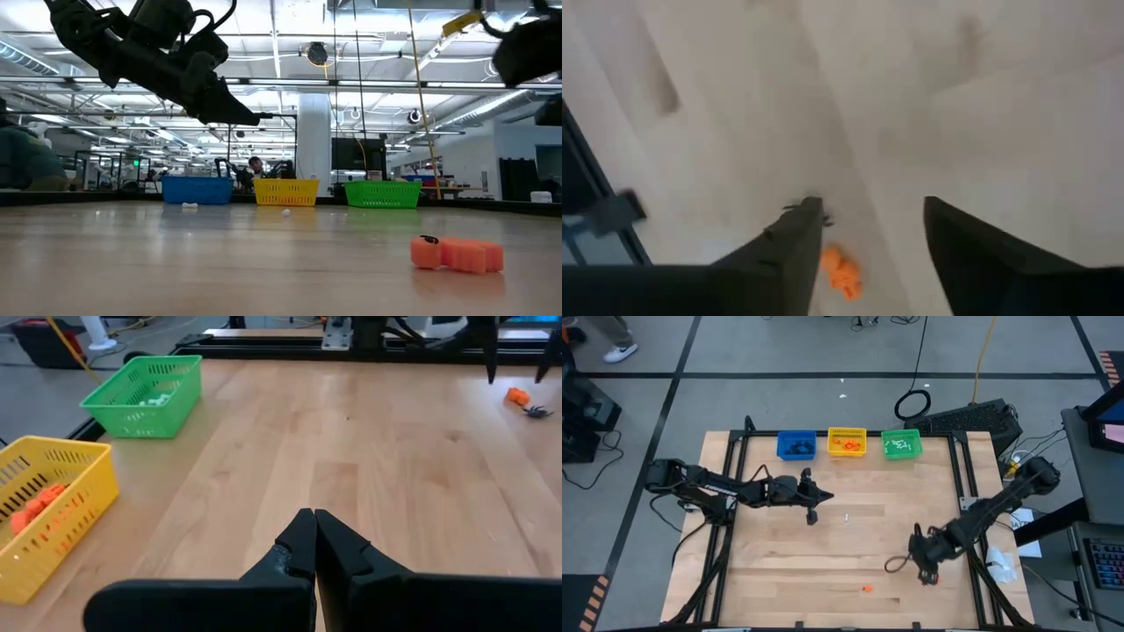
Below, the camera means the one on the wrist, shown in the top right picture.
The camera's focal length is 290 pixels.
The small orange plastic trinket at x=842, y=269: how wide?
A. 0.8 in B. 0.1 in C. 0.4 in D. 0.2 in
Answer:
A
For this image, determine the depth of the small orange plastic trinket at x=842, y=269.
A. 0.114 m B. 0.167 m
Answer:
B
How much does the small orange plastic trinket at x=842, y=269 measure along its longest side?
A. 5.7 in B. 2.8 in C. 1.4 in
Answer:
C
